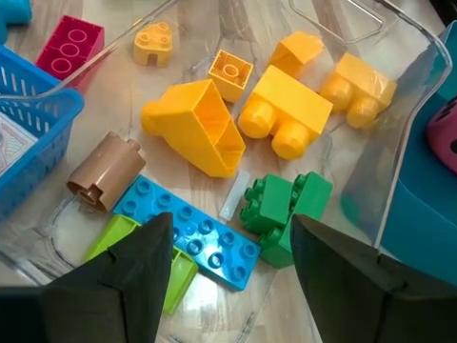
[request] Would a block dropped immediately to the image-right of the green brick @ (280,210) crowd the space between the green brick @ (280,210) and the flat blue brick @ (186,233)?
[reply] no
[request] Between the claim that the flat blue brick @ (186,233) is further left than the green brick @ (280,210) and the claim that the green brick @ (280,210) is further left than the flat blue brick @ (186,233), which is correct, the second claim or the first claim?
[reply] the first claim
